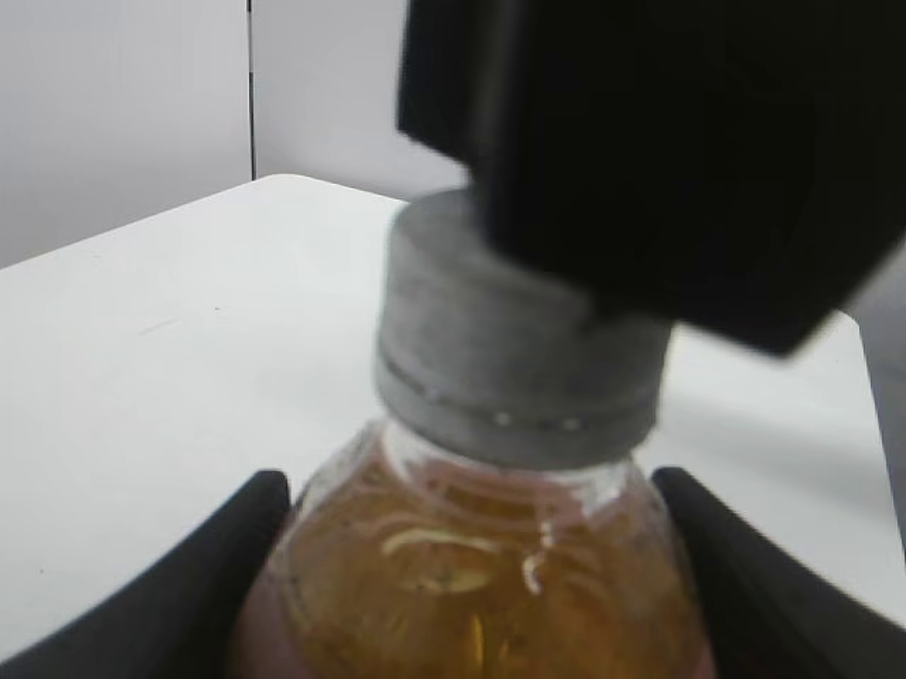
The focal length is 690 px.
[request] Relative to my fingertips, how far to the side is the grey cap at (501,367)? No need to be exact.
[reply] right: 2 mm
[request] Hey, is the bottle at (489,538) within 68 mm of your fingertips right now?
[A] No [B] Yes
[reply] B
